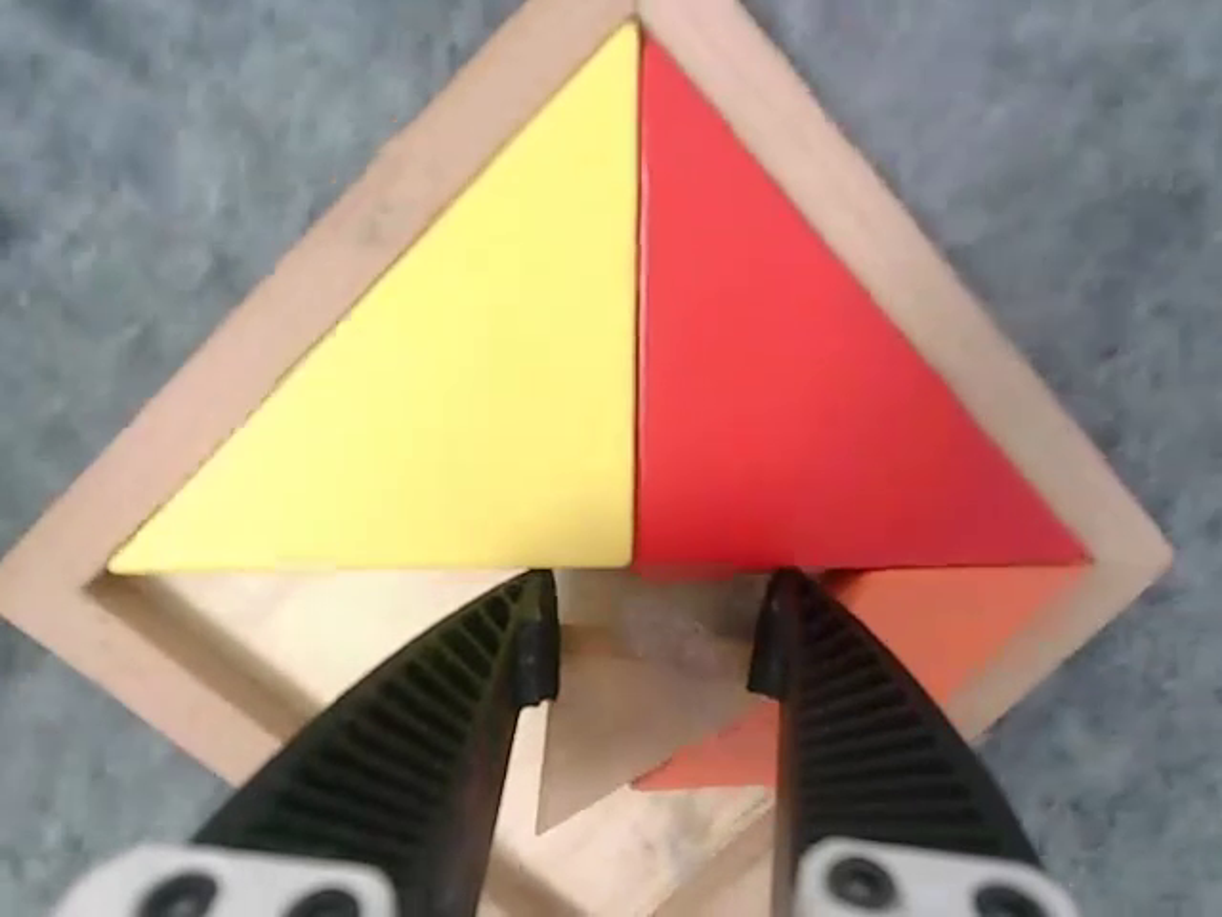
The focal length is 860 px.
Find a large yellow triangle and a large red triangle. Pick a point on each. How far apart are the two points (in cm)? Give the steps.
Large yellow triangle: pixel (451, 430), depth ≈ 11.7 cm
Large red triangle: pixel (804, 440), depth ≈ 12.3 cm
Offset across the image ≈ 4.9 cm
Depth offset = 12.3 − 11.7 = 0.6 cm
Straight-line distance = √(offset across the image² + depth offset²) = √(4.9² + 0.6²) = 4.9 cm
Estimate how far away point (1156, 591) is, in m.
0.14
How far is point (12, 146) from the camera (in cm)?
11.1
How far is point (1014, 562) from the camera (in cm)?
13.0
